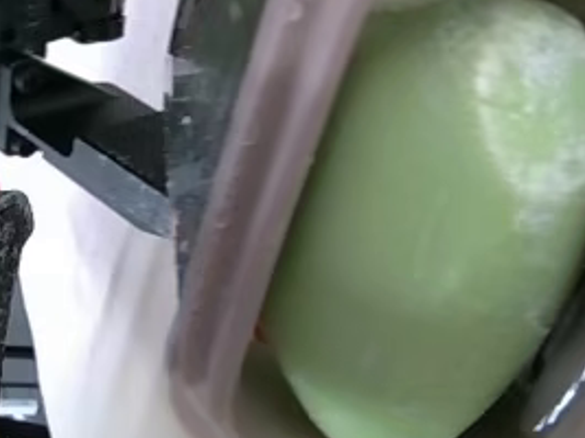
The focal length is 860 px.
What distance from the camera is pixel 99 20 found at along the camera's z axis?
16.1 cm

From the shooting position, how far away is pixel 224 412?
0.261 ft

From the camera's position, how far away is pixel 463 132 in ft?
0.212

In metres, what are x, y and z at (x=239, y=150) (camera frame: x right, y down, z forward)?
(-0.004, -0.005, 0.067)

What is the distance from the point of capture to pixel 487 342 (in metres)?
0.069

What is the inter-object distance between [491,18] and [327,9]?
1.4cm

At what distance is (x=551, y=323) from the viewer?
72 mm

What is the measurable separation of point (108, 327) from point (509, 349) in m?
0.273

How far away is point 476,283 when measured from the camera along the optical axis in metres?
0.067

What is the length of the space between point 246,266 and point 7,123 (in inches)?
3.79

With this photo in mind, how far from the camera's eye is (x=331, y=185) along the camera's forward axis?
0.069 metres

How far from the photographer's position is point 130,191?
13.2cm

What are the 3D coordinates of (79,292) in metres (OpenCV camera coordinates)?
(-0.092, 0.031, 0.367)

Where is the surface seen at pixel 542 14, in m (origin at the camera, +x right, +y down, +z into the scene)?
(0.019, -0.016, 0.067)

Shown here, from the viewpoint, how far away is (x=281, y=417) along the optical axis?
0.084 metres
